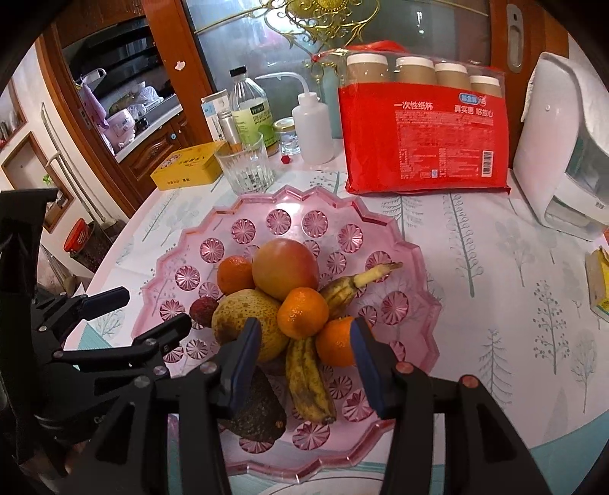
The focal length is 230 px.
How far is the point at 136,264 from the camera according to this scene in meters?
0.337

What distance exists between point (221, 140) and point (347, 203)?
1.225ft

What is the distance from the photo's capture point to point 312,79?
38.3 centimetres

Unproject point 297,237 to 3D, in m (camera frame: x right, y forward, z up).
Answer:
(-0.009, 0.261, 0.028)

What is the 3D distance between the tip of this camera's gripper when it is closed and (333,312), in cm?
7.4

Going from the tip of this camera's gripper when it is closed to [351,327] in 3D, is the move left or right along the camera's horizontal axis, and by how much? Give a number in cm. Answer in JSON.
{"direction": "right", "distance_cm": 2.3}

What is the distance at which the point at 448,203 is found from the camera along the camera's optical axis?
0.964 feet

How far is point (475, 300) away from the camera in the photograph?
0.687ft

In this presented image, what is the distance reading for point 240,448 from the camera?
126 millimetres

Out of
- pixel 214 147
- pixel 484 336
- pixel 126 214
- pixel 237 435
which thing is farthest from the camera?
pixel 126 214

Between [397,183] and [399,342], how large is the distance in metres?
0.214

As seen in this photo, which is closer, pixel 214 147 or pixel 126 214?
pixel 214 147

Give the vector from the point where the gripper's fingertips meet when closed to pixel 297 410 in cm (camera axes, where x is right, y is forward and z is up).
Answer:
(-0.7, 1.8, -7.4)

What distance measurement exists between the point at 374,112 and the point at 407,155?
7.0cm

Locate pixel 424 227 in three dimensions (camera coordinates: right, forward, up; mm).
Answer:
(157, 277, 45)

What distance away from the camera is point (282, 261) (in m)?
0.196

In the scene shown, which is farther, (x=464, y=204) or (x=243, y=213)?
(x=464, y=204)

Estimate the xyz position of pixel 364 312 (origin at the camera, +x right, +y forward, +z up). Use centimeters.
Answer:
(5.5, 20.5, -4.6)

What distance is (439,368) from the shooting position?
0.597 ft

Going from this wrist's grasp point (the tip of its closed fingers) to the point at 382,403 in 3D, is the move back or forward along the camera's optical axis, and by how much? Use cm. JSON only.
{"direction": "back", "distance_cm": 6.5}

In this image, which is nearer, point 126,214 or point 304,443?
point 304,443

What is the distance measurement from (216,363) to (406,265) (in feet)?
0.529

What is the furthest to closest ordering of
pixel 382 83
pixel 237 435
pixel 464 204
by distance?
pixel 464 204, pixel 382 83, pixel 237 435

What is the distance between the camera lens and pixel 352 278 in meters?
0.209

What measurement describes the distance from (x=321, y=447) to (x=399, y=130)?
0.331 m

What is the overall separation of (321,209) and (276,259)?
0.084m

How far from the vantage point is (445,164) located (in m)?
0.257
